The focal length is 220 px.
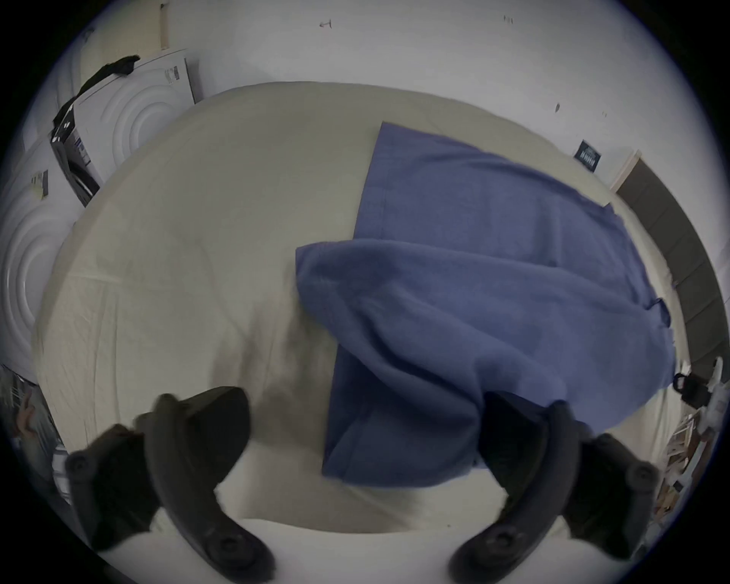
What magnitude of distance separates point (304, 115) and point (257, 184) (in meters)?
0.202

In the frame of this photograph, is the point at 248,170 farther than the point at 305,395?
Yes

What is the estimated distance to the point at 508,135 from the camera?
340mm

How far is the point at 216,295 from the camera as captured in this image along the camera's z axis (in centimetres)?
10.5

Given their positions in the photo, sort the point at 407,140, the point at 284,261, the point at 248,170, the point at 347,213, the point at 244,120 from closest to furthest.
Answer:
the point at 284,261
the point at 347,213
the point at 248,170
the point at 407,140
the point at 244,120

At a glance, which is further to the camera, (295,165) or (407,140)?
(407,140)

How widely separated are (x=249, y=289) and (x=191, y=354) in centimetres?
5.0

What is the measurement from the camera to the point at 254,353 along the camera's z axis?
0.093 meters

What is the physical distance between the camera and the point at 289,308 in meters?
0.106

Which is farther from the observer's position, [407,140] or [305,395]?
[407,140]

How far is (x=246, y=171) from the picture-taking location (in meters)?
0.164

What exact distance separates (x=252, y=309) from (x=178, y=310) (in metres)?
0.055

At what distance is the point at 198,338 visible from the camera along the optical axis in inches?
3.65

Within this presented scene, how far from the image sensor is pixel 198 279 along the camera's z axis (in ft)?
0.357

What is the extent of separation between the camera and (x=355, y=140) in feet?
0.660

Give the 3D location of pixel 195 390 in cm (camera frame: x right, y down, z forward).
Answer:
(-8.6, 5.0, 8.0)

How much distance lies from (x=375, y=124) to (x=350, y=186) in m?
0.167

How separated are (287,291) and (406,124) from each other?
0.972 feet

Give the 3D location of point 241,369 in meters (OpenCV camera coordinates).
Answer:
(-0.060, 0.037, 0.089)

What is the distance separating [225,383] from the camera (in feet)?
0.277

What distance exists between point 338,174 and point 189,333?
160 mm

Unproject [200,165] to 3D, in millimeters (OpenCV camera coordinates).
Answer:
(-193, -149, 174)

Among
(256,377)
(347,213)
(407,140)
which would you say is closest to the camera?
(256,377)
